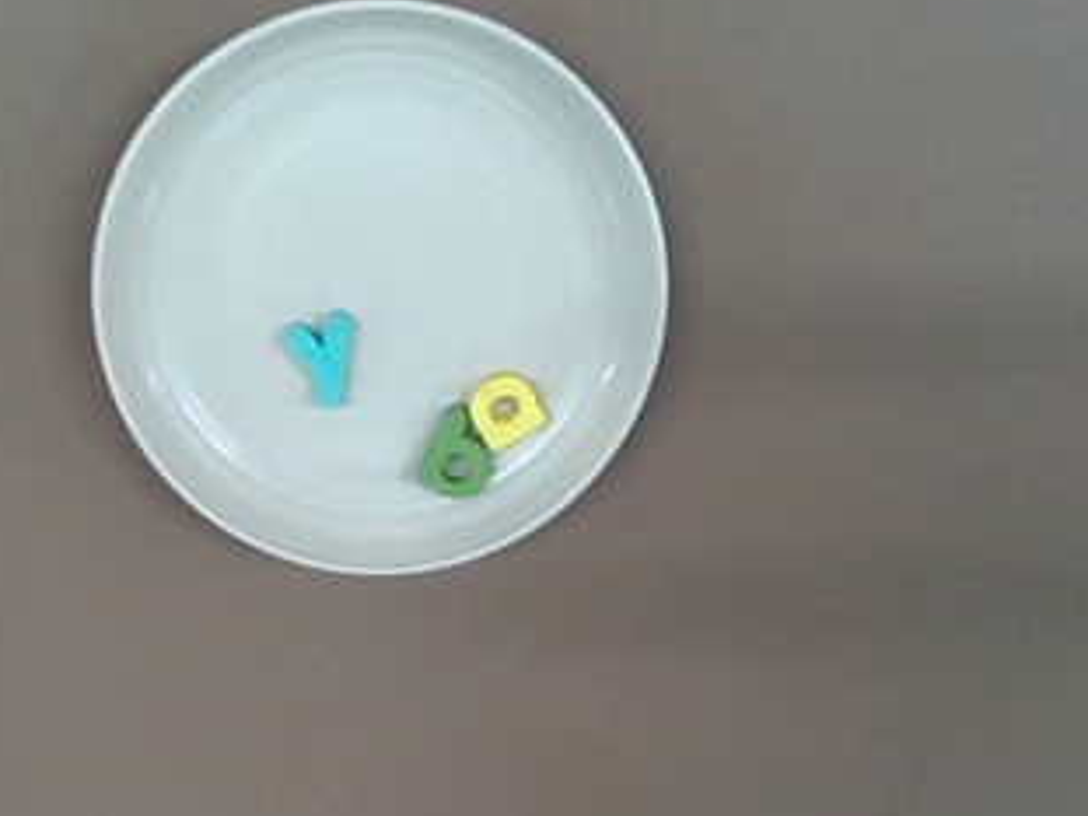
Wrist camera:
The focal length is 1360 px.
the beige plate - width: 0.197m
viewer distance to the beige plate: 0.470m
